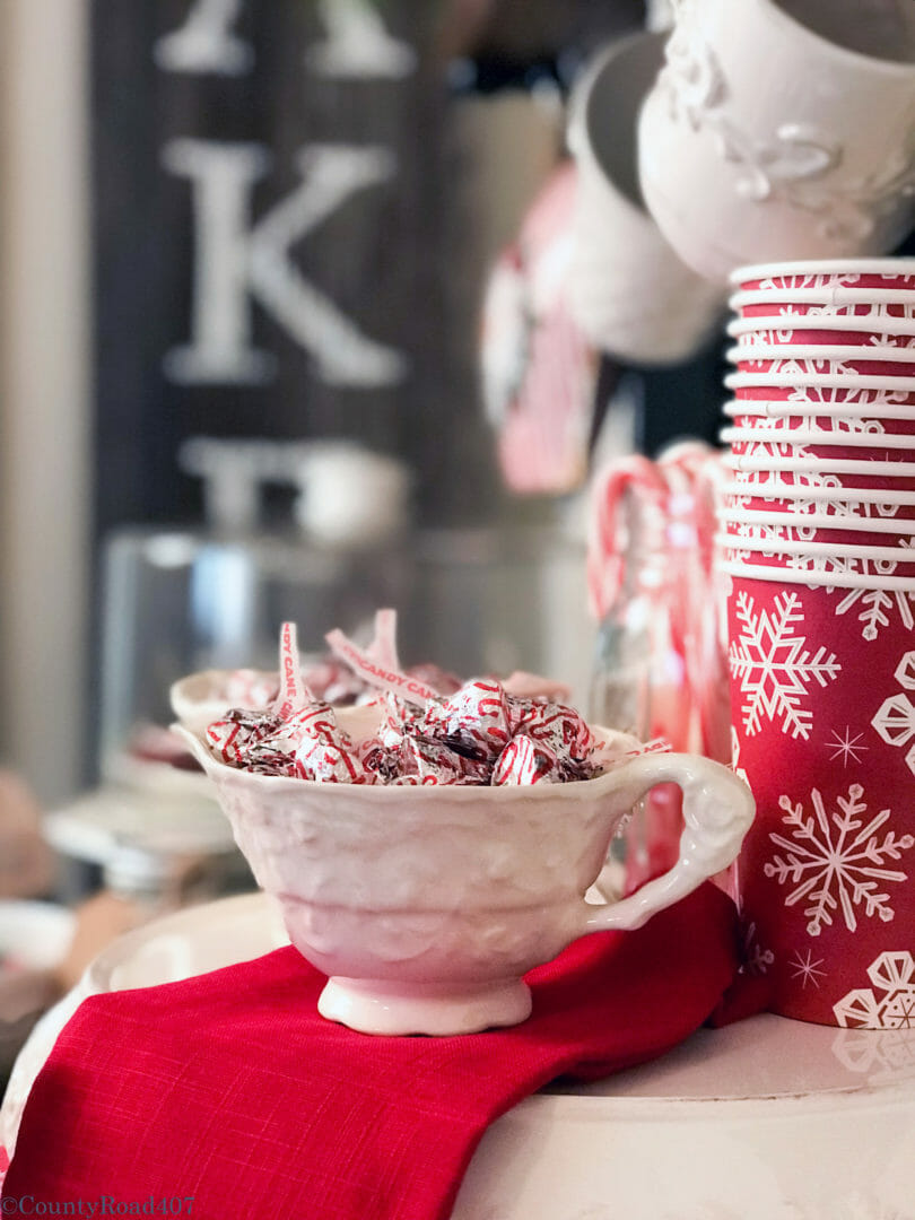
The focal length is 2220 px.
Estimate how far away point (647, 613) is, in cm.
67.4
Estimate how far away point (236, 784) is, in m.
0.494
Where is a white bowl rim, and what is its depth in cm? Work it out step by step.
Pixel: (406, 790)
Endpoints: (203, 767), (680, 757)
Span in pixels = sqrt((680 - 203)^2 + (767 - 757)^2) = 477 px
True span ≈ 10.3 cm
Depth = focal length * true span / span in pixels = 2220 * 10.3 / 477 = 47.9 cm
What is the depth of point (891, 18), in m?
0.630
